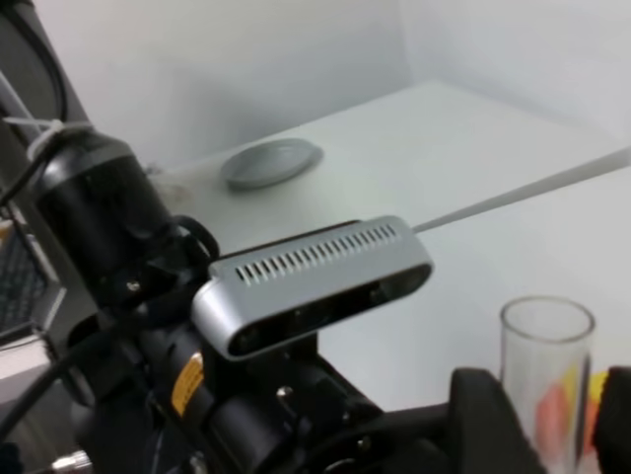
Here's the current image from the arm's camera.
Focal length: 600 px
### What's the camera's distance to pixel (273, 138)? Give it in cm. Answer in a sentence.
It's 123.3 cm away.

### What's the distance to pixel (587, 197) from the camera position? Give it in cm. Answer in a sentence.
It's roughly 72.7 cm from the lens.

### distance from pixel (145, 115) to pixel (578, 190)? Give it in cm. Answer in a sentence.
It comes to 91.6 cm.

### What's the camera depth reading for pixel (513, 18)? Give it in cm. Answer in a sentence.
The depth is 98.0 cm.

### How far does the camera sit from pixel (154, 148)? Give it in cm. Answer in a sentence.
It's roughly 135.3 cm from the lens.

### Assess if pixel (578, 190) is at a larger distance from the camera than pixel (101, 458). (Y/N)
Y

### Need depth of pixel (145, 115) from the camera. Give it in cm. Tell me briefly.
Close to 131.4 cm.

